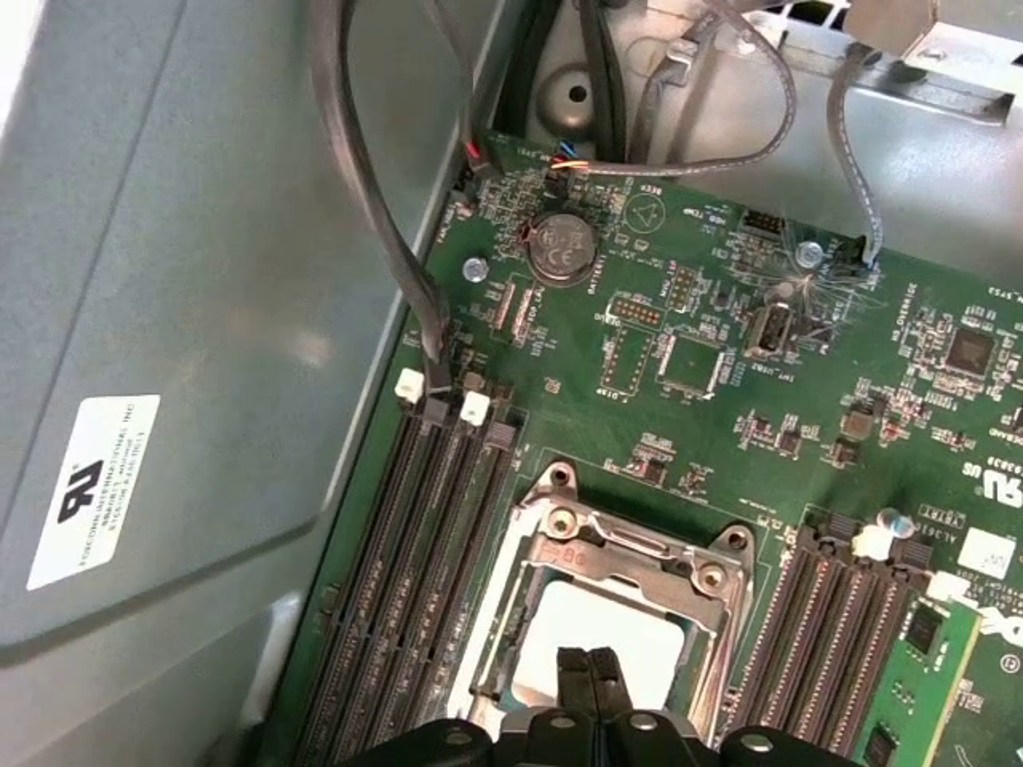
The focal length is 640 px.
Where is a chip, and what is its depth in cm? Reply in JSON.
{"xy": [971, 350], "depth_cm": 17.7}
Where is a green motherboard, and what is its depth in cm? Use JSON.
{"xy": [723, 379], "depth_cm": 18.3}
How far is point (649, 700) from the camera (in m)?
0.178
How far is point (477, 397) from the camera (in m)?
0.187
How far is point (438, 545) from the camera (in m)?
0.191
